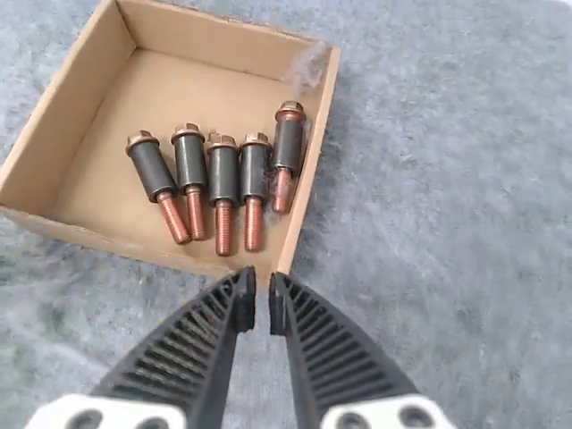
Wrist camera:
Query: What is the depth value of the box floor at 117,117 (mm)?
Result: approximately 305 mm
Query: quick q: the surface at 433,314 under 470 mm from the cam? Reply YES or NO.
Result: YES
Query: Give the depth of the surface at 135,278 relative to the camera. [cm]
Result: approximately 25.1 cm
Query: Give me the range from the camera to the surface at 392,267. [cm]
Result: approximately 28.1 cm
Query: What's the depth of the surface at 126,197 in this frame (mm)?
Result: approximately 280 mm
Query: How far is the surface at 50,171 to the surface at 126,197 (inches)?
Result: approximately 1.9 in
